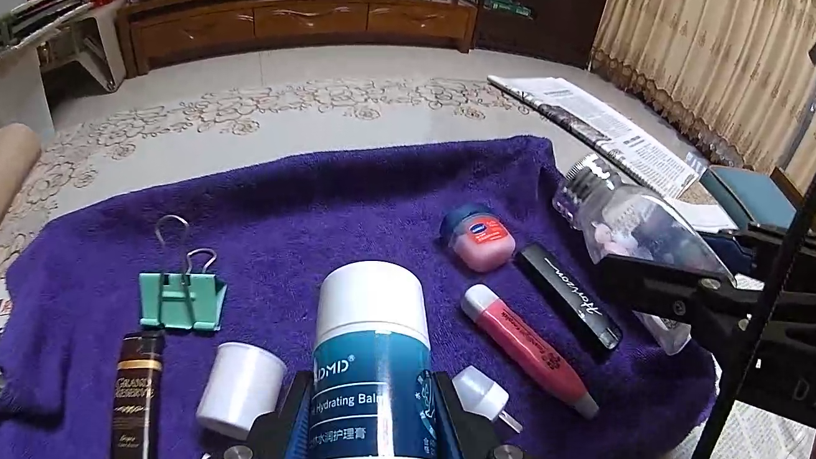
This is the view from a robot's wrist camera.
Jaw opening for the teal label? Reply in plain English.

Around 3.1 cm across.

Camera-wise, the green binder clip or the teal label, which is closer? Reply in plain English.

The nearer one is the teal label.

